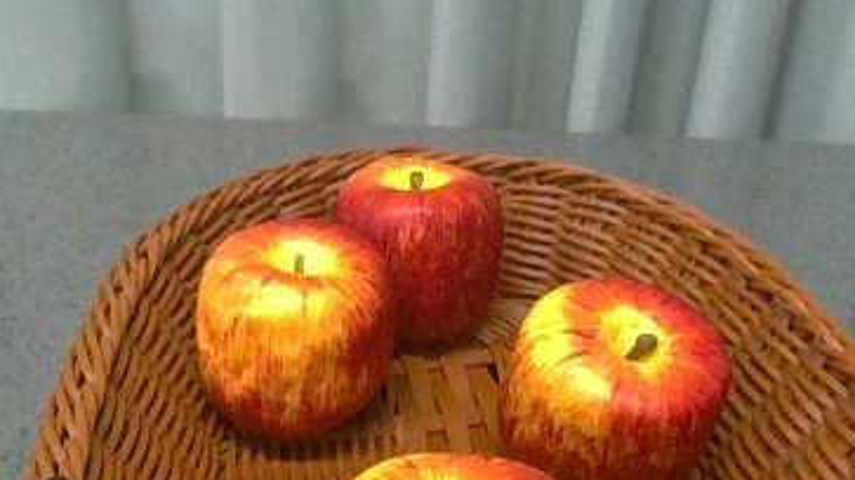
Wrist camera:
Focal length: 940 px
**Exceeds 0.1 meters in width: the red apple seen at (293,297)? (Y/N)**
N

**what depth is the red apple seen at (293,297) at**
~0.294 meters

